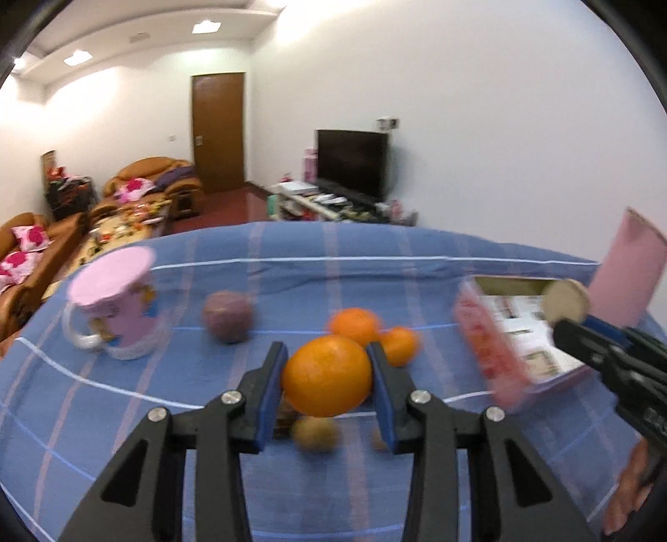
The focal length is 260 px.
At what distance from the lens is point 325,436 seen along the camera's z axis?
0.143m

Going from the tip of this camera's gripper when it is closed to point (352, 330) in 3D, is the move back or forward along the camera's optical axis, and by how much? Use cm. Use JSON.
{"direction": "forward", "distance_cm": 8.4}

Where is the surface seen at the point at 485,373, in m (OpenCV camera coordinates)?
(0.157, 0.087, 0.205)

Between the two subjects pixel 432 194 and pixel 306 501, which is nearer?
pixel 306 501

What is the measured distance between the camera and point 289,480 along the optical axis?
13.0cm

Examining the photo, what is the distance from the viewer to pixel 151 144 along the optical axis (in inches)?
108.27

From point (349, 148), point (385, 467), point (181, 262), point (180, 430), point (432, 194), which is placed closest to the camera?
point (180, 430)

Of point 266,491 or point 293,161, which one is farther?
point 293,161

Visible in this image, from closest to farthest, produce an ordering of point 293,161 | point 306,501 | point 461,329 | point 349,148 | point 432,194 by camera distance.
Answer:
1. point 306,501
2. point 461,329
3. point 432,194
4. point 349,148
5. point 293,161

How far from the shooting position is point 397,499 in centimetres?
11.8

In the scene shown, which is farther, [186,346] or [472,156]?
[472,156]

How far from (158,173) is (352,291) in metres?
3.749

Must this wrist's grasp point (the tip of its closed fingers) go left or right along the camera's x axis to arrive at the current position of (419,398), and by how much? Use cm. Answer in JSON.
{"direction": "right", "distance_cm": 3.0}

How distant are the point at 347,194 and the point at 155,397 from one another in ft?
5.838

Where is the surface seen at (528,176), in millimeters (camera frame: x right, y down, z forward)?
(934, -501, 820)

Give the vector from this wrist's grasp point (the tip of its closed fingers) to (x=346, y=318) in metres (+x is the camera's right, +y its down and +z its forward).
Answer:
(0.018, -0.006, 0.092)

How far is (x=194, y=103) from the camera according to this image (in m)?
2.834

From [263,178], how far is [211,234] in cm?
361.4

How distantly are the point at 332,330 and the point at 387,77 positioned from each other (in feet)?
5.979

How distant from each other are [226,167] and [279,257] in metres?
4.268

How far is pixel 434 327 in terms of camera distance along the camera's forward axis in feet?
0.853

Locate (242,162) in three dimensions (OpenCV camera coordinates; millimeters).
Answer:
(-1436, -2106, 3859)

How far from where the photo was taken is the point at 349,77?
1.526m

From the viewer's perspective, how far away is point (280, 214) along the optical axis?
2.360 metres

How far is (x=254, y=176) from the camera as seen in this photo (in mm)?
3853

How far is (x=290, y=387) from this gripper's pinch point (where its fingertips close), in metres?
0.036

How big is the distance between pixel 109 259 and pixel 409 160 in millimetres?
1604
